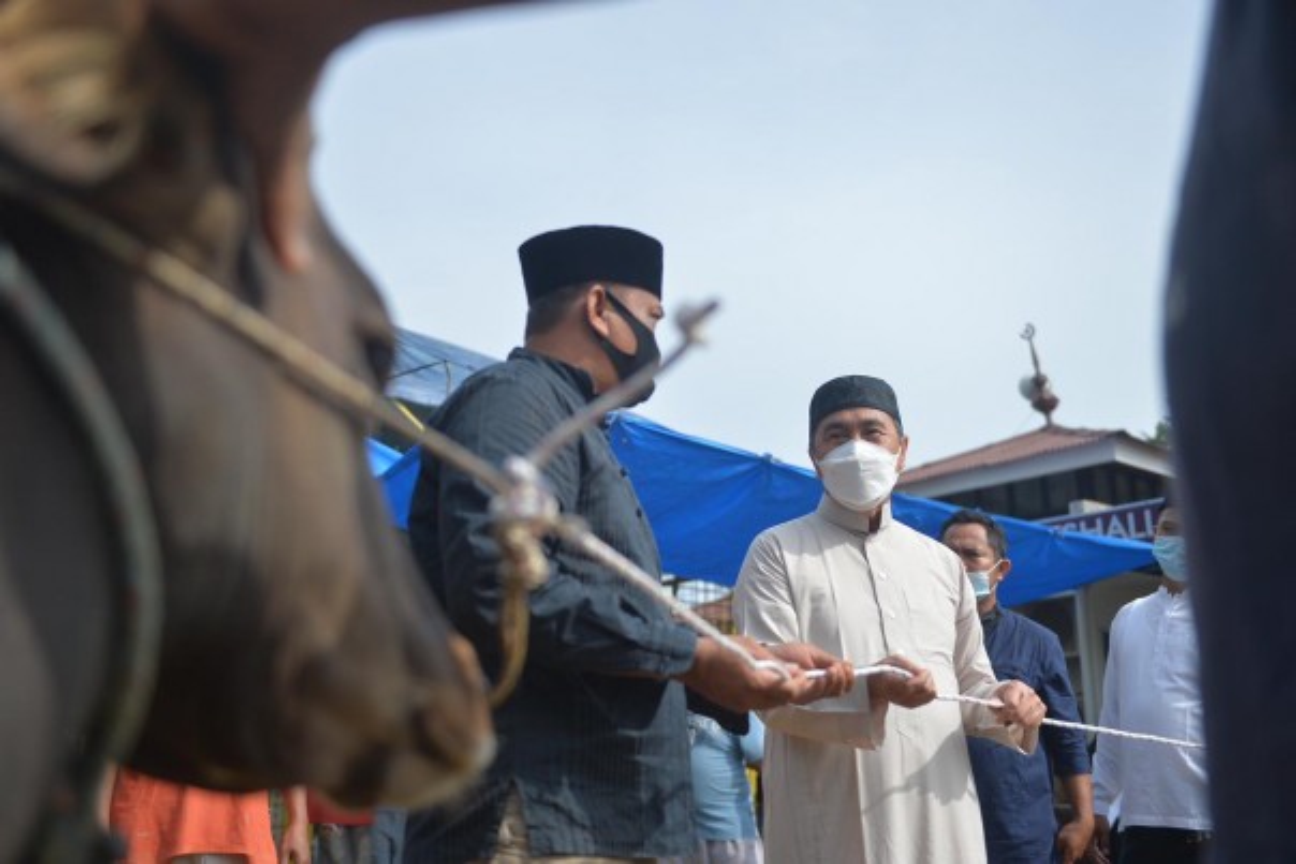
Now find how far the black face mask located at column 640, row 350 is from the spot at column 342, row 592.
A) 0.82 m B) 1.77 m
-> B) 1.77 m
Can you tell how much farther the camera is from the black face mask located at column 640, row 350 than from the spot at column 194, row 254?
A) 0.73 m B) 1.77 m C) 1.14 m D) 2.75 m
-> B) 1.77 m
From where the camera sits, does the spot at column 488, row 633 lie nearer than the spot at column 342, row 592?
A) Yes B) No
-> B) No
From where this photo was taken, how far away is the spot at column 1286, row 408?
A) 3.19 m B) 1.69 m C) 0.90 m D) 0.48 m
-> A) 3.19 m
